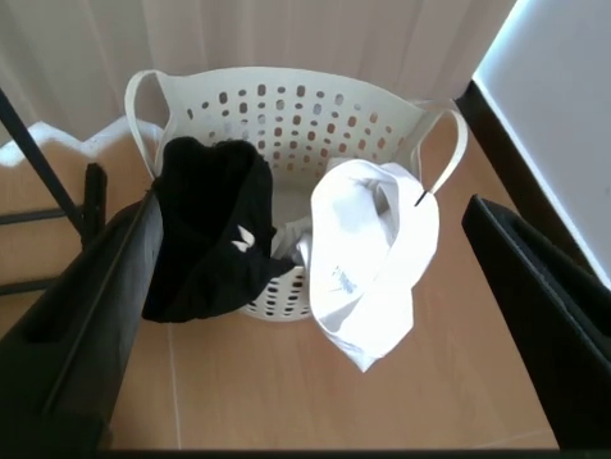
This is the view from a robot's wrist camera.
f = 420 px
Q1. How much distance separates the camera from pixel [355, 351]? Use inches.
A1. Close to 20.8 in.

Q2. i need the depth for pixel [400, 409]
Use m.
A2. About 0.758 m.

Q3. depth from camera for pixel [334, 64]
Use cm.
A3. 101.7 cm.

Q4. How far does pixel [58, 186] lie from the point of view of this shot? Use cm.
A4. That's 66.3 cm.

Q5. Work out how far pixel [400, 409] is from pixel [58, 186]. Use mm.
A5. Roughly 709 mm.

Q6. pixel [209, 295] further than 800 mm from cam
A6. no

